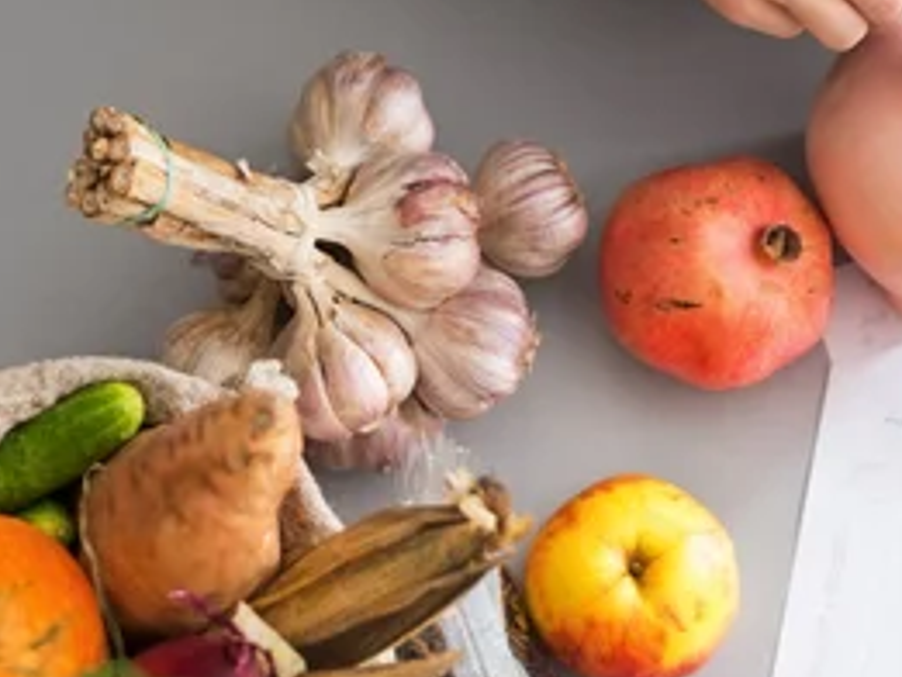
lens-to-white paper slip at (876, 644) distance: 126.9 centimetres
distance between the dried corn husk at (388, 575) and the white paper slip at (876, 644): 29.6 centimetres
excess range of the spot at pixel (561, 347) relative to the dried corn husk at (388, 575): 25.7 centimetres
larger camera distance the spot at pixel (153, 519) or the spot at pixel (385, 157): the spot at pixel (385, 157)
